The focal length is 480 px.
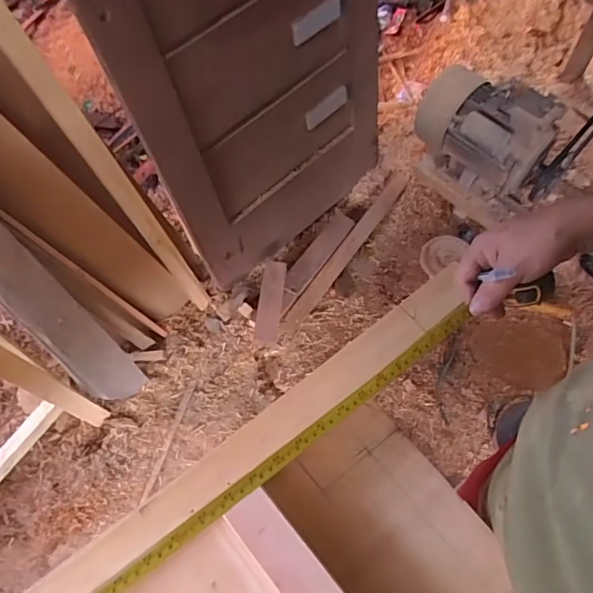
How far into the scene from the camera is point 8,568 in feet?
4.156

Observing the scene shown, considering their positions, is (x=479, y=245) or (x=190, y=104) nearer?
(x=479, y=245)

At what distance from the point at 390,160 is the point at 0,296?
138.8 centimetres

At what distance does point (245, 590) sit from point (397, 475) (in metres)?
0.218

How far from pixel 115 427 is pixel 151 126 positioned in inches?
33.61

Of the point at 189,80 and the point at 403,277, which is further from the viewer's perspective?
the point at 403,277

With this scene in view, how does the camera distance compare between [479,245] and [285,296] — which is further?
[285,296]

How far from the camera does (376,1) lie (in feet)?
7.170

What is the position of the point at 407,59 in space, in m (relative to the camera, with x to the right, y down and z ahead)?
(0.460, -0.949, 2.101)

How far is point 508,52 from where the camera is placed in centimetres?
207.2

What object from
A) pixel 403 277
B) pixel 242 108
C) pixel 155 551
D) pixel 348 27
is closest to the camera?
pixel 155 551

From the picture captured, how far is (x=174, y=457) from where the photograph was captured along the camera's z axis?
140.1 cm

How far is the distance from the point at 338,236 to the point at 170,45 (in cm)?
77.5

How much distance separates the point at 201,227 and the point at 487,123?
0.915m

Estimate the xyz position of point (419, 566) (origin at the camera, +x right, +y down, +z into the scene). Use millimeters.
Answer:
(142, 312, 509)

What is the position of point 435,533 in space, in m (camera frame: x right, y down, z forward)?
(0.163, 0.278, 0.519)

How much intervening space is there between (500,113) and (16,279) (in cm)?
138.8

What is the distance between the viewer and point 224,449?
511 mm

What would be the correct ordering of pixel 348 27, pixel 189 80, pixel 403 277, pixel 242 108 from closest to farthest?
pixel 189 80
pixel 242 108
pixel 348 27
pixel 403 277

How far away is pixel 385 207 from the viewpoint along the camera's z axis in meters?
1.825

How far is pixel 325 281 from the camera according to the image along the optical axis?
168.4 centimetres

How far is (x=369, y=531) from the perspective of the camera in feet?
1.728

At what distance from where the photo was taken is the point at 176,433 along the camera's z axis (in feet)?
4.717
